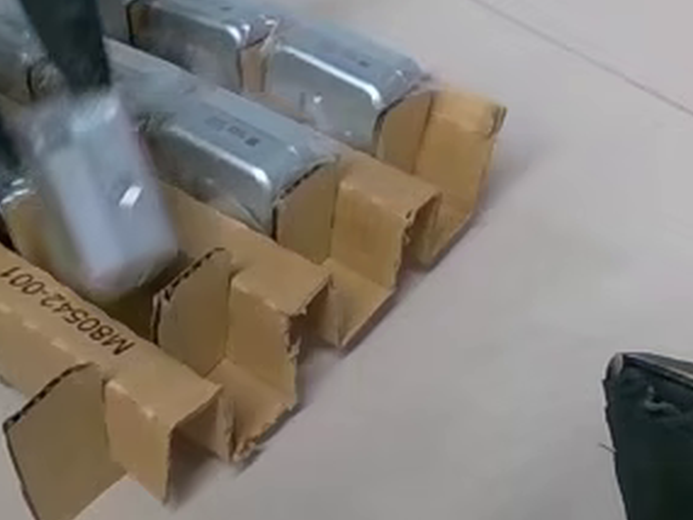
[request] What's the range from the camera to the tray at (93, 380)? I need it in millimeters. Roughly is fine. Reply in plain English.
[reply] Maybe 209mm.
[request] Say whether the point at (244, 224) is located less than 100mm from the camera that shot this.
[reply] nope
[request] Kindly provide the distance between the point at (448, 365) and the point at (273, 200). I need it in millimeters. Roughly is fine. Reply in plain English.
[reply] Straight line: 66mm.
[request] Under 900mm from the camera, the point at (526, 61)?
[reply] yep
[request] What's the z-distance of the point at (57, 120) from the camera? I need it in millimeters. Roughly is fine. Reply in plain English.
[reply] Close to 221mm.
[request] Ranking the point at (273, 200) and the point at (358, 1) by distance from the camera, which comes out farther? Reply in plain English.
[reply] The point at (358, 1), it's more distant.
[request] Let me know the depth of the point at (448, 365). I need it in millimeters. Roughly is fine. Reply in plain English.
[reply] About 263mm from the camera.
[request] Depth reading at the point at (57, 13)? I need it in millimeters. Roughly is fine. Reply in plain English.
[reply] Roughly 233mm.
